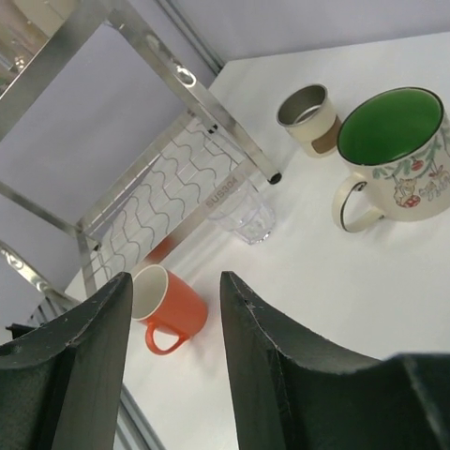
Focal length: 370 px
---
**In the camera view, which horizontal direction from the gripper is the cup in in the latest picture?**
Right

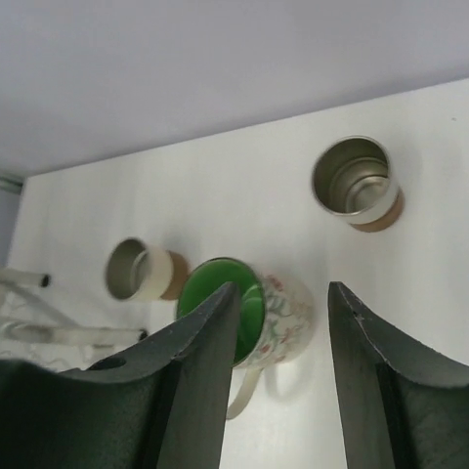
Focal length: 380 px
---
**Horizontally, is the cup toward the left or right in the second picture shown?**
Right

